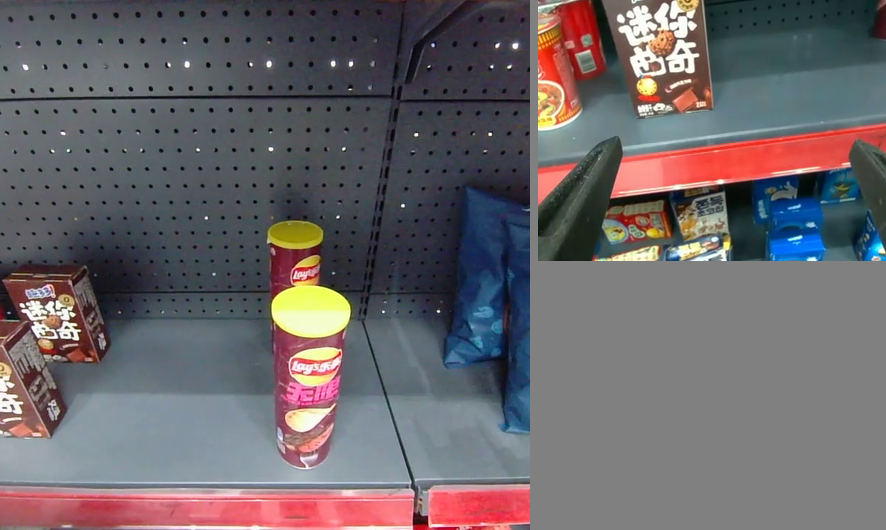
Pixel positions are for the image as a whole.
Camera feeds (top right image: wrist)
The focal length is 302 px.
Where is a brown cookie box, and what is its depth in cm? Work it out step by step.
Pixel: (660, 56)
Opposite edges: (620, 59), (707, 49)
Size in pixels = sqrt((707 - 620)^2 + (59 - 49)^2) = 88 px
True size ≈ 8.6 cm
Depth = focal length * true size / size in pixels = 302 * 8.6 / 88 = 29.5 cm
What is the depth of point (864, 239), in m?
0.595
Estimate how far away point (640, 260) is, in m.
0.558
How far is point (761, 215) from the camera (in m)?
0.682
